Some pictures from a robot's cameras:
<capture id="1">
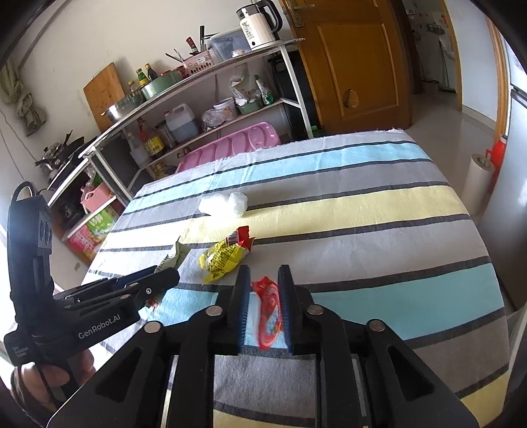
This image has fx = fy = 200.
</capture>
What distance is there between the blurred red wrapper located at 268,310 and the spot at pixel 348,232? about 96 millimeters
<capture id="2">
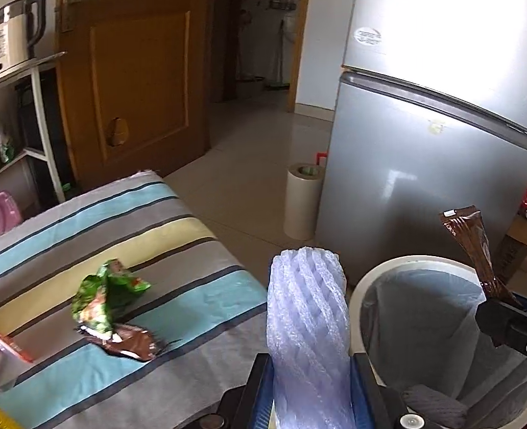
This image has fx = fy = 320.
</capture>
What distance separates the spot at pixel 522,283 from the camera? about 942 millimeters
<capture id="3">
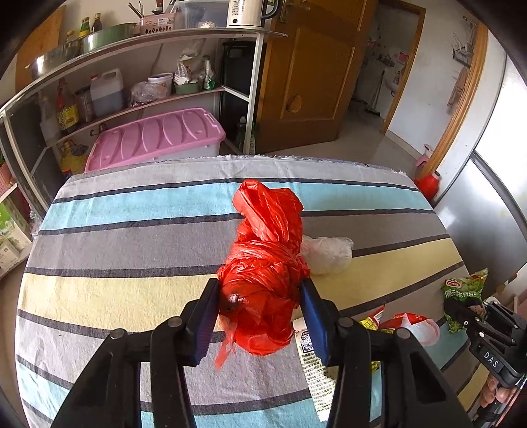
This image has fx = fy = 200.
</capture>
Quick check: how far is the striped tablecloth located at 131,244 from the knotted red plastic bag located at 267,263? about 125 millimeters
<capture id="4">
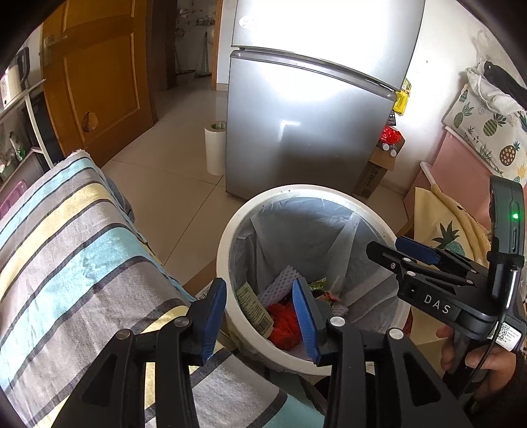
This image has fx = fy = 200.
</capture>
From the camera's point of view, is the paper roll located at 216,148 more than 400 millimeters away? yes
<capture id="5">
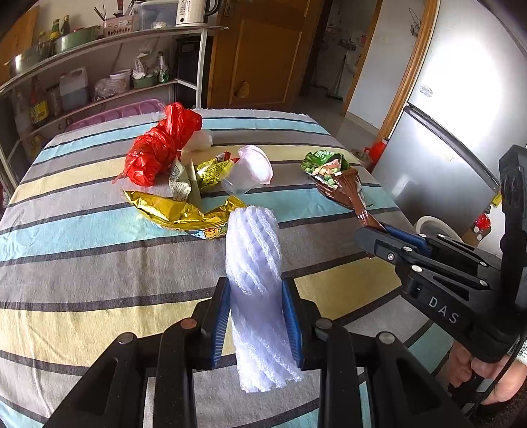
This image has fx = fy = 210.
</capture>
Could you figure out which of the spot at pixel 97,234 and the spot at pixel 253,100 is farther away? the spot at pixel 253,100
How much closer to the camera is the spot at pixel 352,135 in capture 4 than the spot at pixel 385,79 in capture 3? 1707 millimeters
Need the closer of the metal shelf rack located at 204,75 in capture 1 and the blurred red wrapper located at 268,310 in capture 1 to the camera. the blurred red wrapper
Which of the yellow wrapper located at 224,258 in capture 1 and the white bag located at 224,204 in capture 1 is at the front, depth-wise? the yellow wrapper
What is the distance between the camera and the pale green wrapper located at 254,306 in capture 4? about 255 millimeters
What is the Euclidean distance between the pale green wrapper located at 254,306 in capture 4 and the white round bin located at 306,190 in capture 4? about 176 millimeters
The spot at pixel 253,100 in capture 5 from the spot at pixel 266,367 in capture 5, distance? about 1463 millimeters
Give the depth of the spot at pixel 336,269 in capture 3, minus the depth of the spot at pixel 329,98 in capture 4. -281 millimeters
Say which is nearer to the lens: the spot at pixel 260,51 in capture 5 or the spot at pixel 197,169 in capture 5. the spot at pixel 197,169 in capture 5
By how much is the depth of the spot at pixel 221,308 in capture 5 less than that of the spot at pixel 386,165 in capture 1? 122 millimeters
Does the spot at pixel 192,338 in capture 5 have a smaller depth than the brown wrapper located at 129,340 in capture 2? yes
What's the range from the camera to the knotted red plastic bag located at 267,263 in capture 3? about 106 millimeters
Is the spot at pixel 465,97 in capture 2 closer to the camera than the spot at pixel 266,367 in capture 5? no
